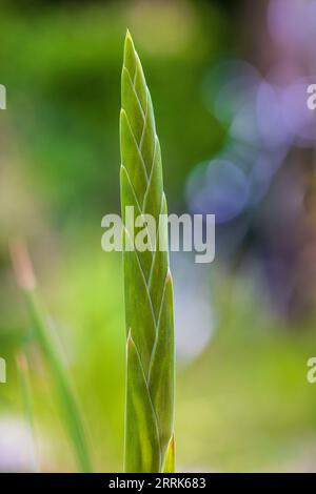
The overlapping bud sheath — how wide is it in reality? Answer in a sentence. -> Side to side, the width of the overlapping bud sheath is about 1.7 centimeters.
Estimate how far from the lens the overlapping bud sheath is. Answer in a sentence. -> The overlapping bud sheath sits 33.9 centimeters from the camera.
